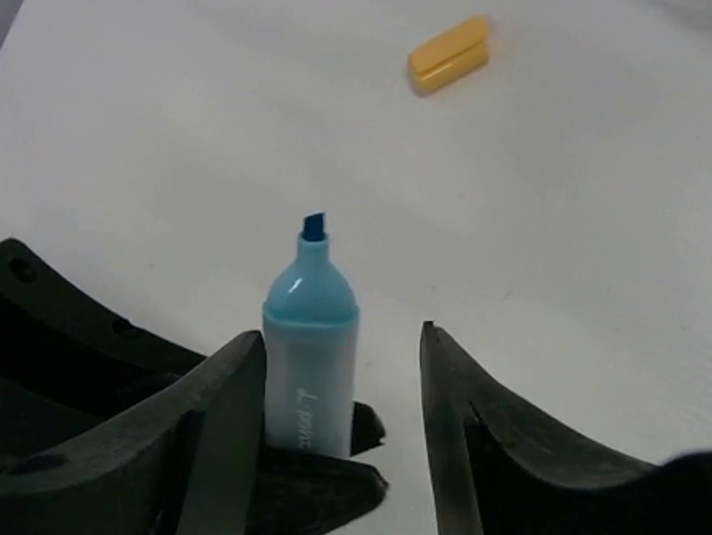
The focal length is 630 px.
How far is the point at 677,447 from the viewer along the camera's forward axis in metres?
0.258

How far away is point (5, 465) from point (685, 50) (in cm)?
29.9

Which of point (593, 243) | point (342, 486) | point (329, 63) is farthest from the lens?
point (329, 63)

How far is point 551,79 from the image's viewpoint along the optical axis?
0.994ft

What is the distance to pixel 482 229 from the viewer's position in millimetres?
308

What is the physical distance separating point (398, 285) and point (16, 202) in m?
0.316

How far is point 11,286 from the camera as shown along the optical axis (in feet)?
0.532

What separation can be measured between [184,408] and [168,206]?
0.324m

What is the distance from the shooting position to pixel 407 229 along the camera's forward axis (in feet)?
1.069

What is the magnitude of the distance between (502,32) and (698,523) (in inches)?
12.63

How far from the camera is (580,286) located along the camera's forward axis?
284mm

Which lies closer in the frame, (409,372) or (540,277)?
(540,277)

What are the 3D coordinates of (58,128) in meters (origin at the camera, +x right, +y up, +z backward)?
(-0.218, 0.102, -0.460)

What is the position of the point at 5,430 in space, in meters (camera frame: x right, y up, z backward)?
(-0.077, -0.036, -0.139)

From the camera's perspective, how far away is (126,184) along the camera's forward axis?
0.420 m

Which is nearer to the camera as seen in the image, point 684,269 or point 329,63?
point 684,269

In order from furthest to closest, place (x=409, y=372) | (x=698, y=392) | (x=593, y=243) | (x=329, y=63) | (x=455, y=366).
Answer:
(x=329, y=63), (x=409, y=372), (x=593, y=243), (x=698, y=392), (x=455, y=366)

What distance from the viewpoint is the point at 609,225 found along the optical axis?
0.282 metres

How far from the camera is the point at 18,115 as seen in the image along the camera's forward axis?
1.588 ft

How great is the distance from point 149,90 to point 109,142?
0.046 meters

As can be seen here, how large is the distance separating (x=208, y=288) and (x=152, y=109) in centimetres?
13.4

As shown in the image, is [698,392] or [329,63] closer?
[698,392]

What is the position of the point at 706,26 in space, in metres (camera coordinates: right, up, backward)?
(0.156, 0.107, -0.275)
